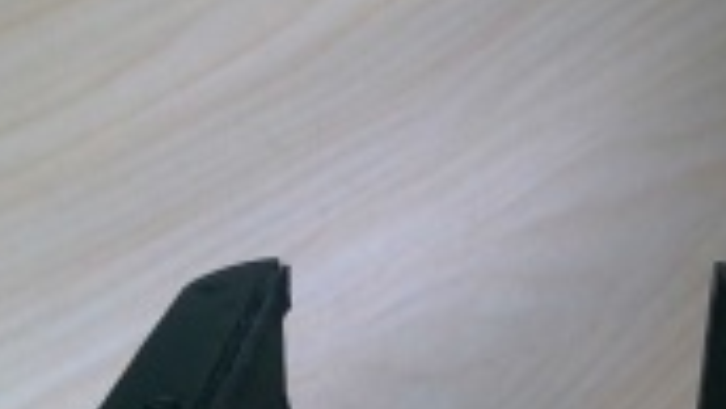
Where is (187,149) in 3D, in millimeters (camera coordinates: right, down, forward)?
(-47, -14, 252)

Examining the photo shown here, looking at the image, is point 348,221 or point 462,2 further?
point 462,2

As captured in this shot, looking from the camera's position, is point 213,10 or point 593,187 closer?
point 593,187

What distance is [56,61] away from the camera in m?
0.272

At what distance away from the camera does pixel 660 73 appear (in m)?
0.268

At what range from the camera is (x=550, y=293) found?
0.736 feet

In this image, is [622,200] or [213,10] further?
[213,10]

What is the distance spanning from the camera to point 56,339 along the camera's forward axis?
0.714ft

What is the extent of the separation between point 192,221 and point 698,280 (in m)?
0.130

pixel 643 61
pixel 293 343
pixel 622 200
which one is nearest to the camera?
pixel 293 343

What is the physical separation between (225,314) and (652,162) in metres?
0.183

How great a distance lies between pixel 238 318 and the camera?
91 mm

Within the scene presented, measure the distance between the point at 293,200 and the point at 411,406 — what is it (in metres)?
0.066

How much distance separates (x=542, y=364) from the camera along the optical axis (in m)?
0.213

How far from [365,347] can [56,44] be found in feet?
0.440

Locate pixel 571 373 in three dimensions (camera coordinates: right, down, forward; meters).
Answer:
(0.049, 0.040, 0.211)

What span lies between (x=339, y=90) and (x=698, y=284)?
0.112m

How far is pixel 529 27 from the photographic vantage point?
11.04 inches

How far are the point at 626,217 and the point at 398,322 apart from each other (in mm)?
68

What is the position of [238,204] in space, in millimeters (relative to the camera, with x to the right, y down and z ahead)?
(-32, 1, 241)

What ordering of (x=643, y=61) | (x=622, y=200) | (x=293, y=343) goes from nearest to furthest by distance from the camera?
(x=293, y=343) → (x=622, y=200) → (x=643, y=61)

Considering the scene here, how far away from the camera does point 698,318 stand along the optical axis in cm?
22.0

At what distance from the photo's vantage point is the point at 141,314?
221mm
